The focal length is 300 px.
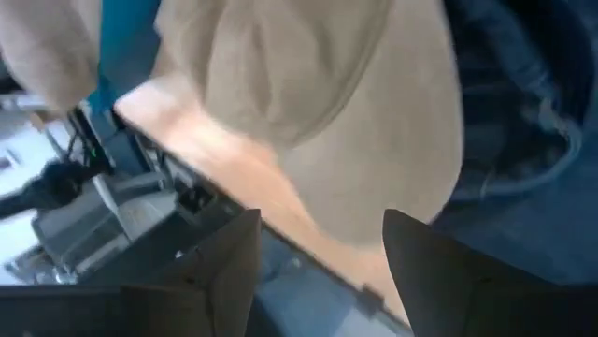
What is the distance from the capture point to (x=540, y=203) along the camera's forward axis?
137 millimetres

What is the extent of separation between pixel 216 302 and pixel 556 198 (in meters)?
0.15

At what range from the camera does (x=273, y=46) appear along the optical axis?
0.423 feet

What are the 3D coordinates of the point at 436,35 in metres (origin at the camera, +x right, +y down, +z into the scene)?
(0.053, -0.051, 0.114)

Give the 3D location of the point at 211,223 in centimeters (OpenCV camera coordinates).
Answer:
(-11.4, 7.0, 41.1)

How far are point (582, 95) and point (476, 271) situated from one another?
101 millimetres

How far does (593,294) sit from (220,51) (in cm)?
16.4

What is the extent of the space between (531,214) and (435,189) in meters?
0.04

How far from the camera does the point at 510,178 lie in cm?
13.8

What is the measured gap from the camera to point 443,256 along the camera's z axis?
2.81 inches

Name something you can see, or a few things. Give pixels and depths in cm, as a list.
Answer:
- tan hat (327, 94): 12.8 cm

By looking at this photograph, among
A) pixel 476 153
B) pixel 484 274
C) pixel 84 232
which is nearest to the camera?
pixel 484 274

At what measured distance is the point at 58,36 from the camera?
0.22 m

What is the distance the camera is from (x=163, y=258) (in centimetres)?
225.3

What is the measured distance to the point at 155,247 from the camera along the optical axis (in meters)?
2.31

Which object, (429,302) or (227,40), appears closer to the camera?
(429,302)

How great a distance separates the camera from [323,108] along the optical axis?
133mm
